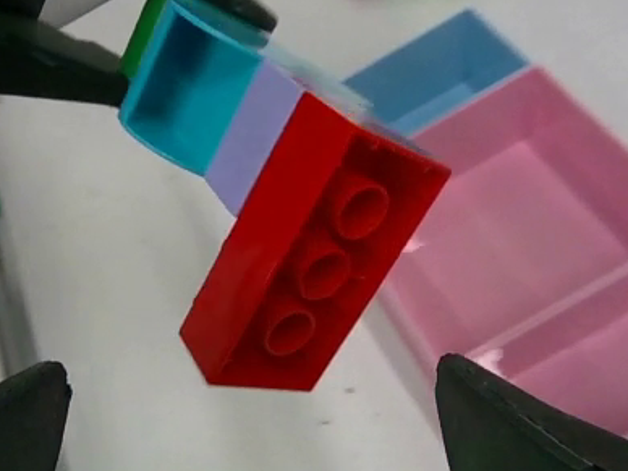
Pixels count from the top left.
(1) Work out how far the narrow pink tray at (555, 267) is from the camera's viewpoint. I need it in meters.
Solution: Roughly 0.422 metres from the viewpoint.
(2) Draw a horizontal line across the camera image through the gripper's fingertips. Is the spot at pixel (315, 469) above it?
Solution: No.
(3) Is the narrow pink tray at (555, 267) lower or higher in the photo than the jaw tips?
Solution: In the photo, the narrow pink tray at (555, 267) appears higher than the jaw tips.
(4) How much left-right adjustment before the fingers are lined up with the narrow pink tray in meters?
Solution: 0.193 metres right.
